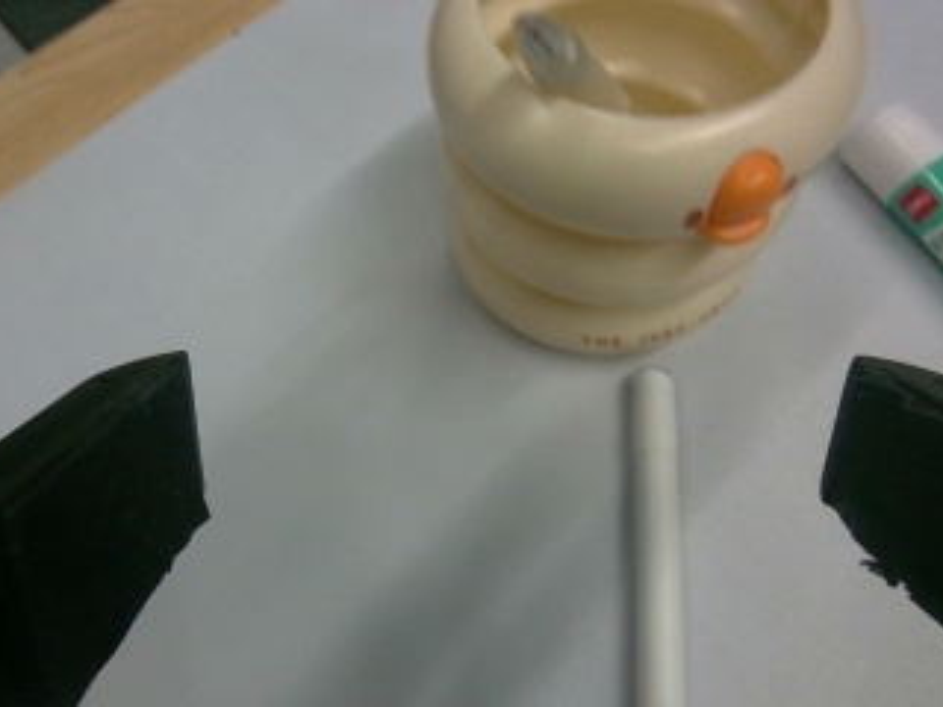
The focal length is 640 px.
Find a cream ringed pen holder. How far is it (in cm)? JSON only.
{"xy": [643, 163], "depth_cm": 13.1}
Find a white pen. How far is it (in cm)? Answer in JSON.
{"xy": [655, 543], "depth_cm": 18.7}
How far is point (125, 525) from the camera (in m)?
0.071
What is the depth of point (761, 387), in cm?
20.8
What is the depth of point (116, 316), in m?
0.236
